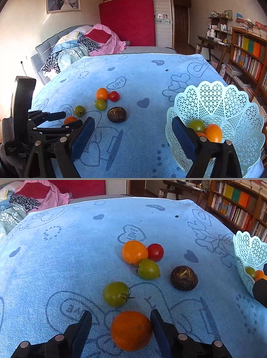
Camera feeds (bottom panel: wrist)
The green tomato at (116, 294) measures 2.8 centimeters across.
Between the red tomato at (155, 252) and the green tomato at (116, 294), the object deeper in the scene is the red tomato.
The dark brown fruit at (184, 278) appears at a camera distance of 15.1 centimeters.
